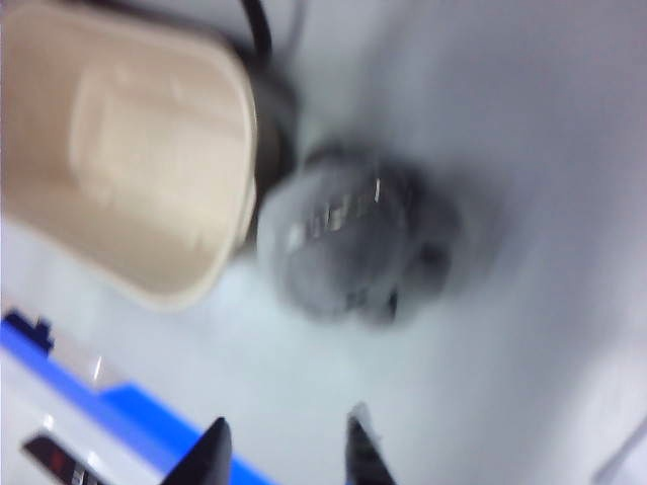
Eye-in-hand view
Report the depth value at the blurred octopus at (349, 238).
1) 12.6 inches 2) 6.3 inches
2)
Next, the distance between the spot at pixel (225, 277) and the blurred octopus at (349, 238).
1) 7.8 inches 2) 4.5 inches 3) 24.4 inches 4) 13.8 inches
2)
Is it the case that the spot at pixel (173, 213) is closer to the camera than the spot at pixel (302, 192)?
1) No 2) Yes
1)
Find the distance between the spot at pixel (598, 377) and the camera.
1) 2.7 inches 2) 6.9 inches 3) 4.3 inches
2)
